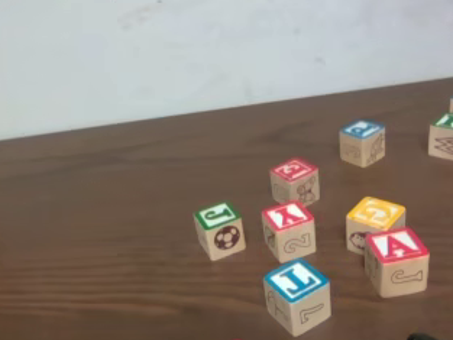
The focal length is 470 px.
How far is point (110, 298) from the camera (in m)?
0.36
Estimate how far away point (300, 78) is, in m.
0.58
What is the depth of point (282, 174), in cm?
39.4
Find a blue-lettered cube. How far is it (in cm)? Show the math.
Position in the image: (363, 133)
Opposite edges: (361, 120), (361, 165)
Span in pixels = 165 - 120 = 45 px
Physical span ≈ 4.2 cm
Depth = focal length * physical span / span in pixels = 470 * 4.2 / 45 = 43.9 cm
